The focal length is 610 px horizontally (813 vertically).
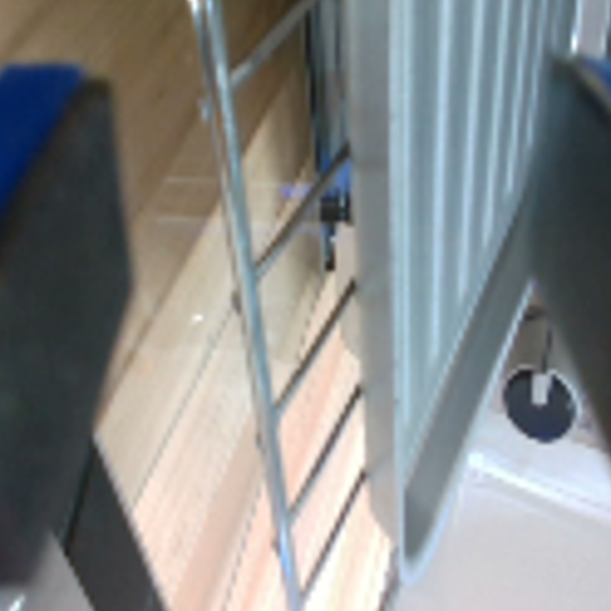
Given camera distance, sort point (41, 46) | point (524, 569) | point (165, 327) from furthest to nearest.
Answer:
point (524, 569) → point (165, 327) → point (41, 46)

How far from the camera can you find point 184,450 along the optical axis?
22.4cm

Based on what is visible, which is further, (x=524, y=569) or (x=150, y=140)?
(x=524, y=569)

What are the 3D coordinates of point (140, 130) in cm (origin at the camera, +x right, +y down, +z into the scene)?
(-4.7, -3.7, 17.4)

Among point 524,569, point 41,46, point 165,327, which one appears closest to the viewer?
point 41,46

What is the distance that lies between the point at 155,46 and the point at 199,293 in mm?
66

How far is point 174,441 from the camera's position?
216 mm

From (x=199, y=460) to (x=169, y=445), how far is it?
2.3 centimetres

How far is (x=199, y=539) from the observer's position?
248 millimetres

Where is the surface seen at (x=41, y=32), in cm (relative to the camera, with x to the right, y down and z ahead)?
(-6.0, -4.6, 13.9)

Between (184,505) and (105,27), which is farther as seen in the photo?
(184,505)

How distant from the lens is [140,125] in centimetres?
17.3

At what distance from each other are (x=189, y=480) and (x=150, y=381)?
47 mm

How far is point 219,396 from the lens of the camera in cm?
24.0

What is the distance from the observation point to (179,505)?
0.228m

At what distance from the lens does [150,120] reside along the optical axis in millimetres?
177

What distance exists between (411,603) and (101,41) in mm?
653

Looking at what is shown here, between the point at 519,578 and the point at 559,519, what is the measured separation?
0.070m

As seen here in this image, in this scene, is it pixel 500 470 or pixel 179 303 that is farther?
pixel 500 470

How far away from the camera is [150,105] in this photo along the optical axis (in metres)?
0.176

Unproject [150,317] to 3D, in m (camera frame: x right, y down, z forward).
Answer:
(-0.049, 0.003, 0.192)

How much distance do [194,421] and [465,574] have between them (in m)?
0.576

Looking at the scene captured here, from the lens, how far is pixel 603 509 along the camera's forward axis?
0.707 m
